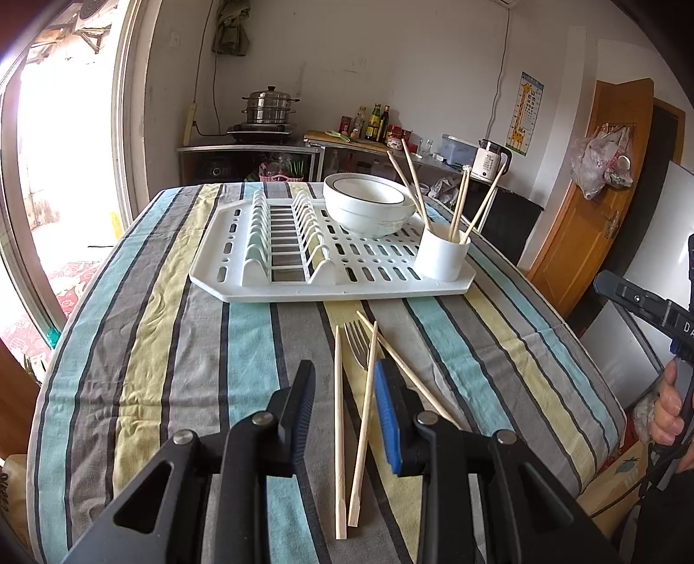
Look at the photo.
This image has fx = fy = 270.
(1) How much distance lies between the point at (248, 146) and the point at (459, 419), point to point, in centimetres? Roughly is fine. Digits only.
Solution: 128
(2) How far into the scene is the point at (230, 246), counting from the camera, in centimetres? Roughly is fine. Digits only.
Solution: 34
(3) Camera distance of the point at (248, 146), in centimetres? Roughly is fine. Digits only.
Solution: 104
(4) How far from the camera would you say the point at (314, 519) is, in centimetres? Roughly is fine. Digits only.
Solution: 13
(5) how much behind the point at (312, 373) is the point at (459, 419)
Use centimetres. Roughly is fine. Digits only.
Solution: 9
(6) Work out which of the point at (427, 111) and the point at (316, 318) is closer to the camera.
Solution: point at (316, 318)
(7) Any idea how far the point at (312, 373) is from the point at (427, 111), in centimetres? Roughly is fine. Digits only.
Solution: 184
